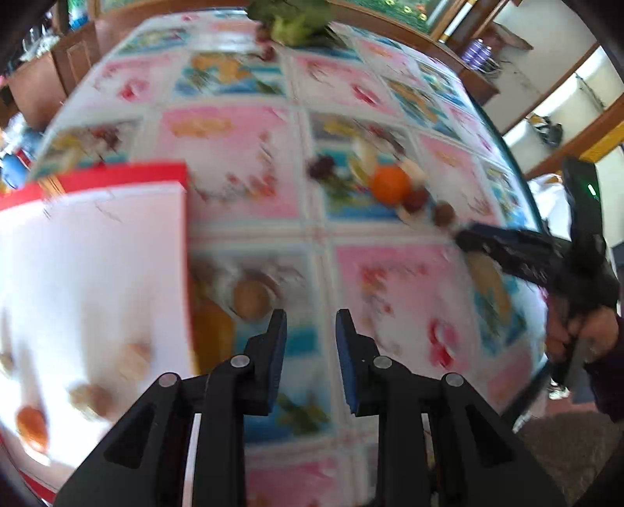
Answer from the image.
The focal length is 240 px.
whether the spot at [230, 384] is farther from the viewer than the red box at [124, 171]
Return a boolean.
false
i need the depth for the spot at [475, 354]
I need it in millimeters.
approx. 178 millimeters
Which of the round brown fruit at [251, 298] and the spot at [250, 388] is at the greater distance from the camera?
the round brown fruit at [251, 298]
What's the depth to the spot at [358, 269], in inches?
approx. 6.7 inches
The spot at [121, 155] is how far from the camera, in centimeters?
approx. 14.5 centimeters
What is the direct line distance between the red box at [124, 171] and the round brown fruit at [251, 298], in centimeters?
approx. 12.4 centimeters
